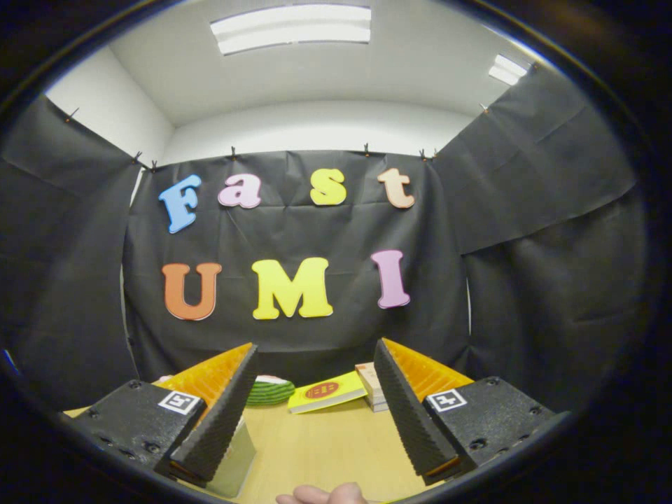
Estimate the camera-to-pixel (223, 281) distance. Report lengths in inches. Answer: 39.4 inches
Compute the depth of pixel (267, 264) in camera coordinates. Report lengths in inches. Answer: 42.0 inches
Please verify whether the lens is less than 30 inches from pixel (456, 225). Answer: no
